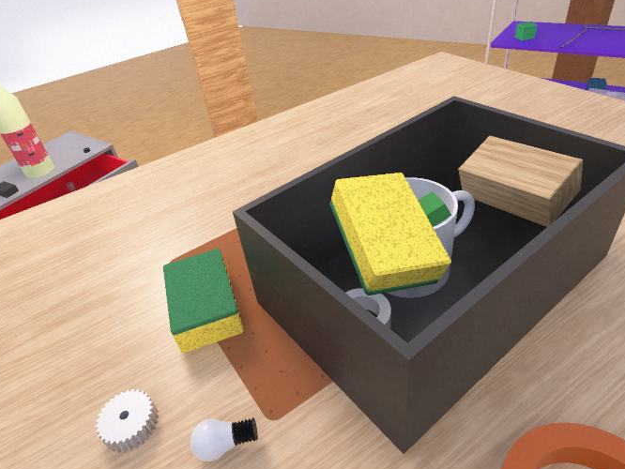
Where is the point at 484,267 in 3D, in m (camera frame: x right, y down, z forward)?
(0.177, 0.034, 0.456)

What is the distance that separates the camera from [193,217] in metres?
0.584

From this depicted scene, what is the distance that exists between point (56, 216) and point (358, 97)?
1.805 feet

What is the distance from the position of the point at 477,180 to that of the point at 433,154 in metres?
0.106

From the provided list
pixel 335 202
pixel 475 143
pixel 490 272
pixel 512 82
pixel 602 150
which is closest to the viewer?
pixel 335 202

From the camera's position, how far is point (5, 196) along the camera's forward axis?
49.94 inches

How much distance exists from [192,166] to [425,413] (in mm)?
517

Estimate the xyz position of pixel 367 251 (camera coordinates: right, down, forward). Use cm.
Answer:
(4.0, 1.2, 31.7)

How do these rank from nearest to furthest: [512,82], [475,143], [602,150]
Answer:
[602,150] < [475,143] < [512,82]

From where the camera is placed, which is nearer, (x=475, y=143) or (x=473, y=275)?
(x=473, y=275)

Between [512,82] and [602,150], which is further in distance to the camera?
[512,82]

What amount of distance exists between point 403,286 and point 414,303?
0.349 feet

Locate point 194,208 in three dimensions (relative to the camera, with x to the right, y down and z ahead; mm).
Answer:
(-162, -36, 599)

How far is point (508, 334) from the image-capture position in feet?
1.172

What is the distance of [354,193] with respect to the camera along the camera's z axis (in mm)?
350

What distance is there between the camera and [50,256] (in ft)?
1.811

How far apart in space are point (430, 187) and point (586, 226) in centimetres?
13.8

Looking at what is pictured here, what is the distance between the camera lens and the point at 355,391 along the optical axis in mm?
347

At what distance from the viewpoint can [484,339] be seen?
12.73 inches

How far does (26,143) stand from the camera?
1.285 meters

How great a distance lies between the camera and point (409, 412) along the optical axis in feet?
0.962

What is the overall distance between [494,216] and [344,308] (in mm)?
306

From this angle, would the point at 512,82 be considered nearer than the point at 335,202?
No
